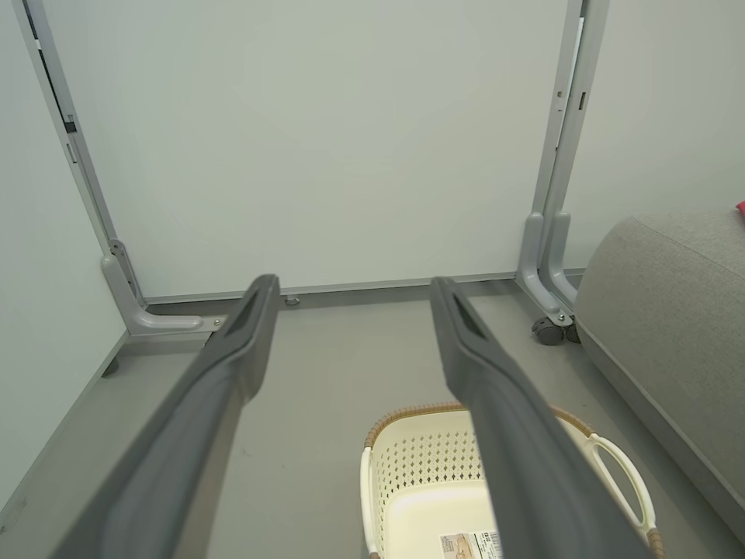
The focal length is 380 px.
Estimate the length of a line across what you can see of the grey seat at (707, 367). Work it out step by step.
Actual span: about 39.6 cm
Endpoints: (707, 213), (707, 499)
Apparent span = 499 - 213 = 286 px
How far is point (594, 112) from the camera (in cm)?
77.8
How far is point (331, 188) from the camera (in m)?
0.82
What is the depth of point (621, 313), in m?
0.60
